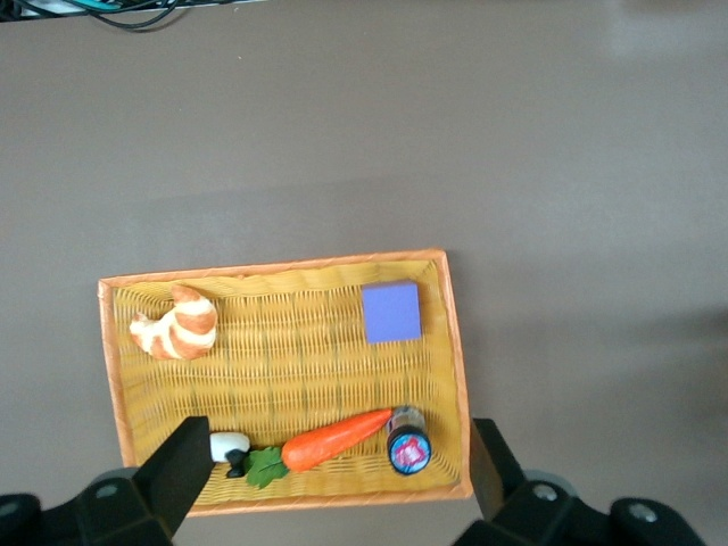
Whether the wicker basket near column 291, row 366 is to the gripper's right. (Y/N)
N
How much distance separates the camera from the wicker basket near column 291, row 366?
Seen from the camera, the wicker basket near column 291, row 366 lies at a depth of 554 mm.
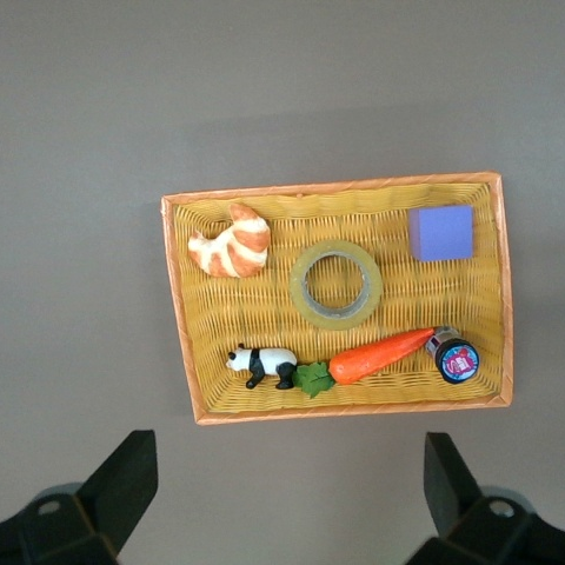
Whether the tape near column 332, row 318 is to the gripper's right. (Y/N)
Y
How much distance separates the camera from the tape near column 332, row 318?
Seen from the camera, the tape near column 332, row 318 lies at a depth of 564 mm.
